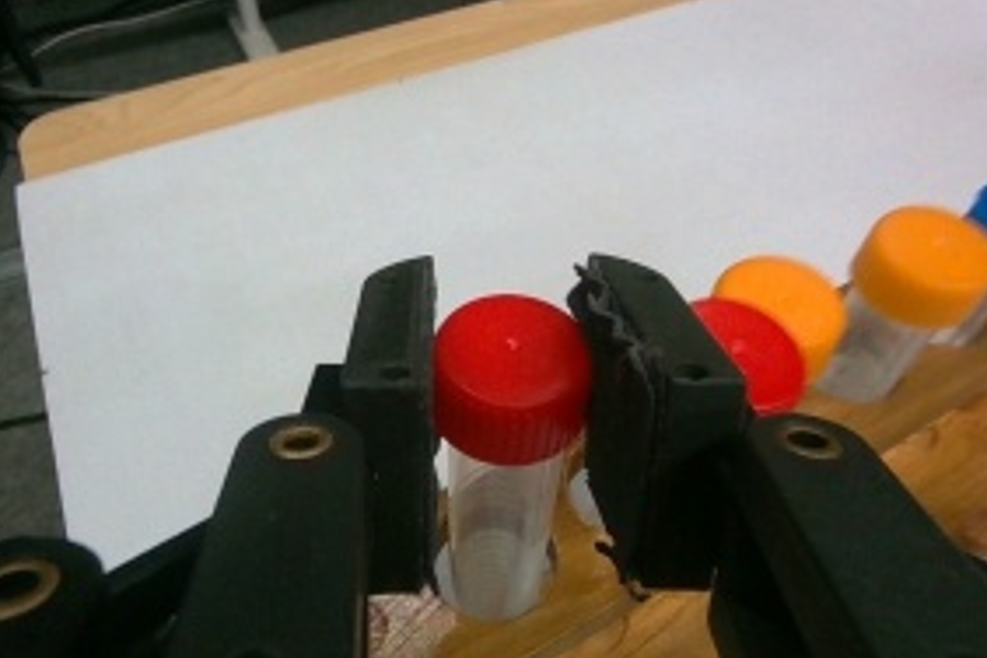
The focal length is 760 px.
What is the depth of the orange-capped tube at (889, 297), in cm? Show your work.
Physical span ~ 1.8 cm
Opposite edges: (854, 262), (928, 337)
Apparent span = sqrt((928 - 854)**2 + (337 - 262)**2) = 105 px
Distance from the camera = focal length * physical span / apparent span = 760 * 1.8 / 105 = 13.0 cm
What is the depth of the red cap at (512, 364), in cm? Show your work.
Physical span ~ 2.1 cm
Opposite edges: (512, 295), (512, 463)
Apparent span = 463 - 295 = 168 px
Distance from the camera = focal length * physical span / apparent span = 760 * 2.1 / 168 = 9.5 cm
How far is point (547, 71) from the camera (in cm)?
41.5
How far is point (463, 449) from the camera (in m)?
0.089
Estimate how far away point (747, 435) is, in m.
0.071
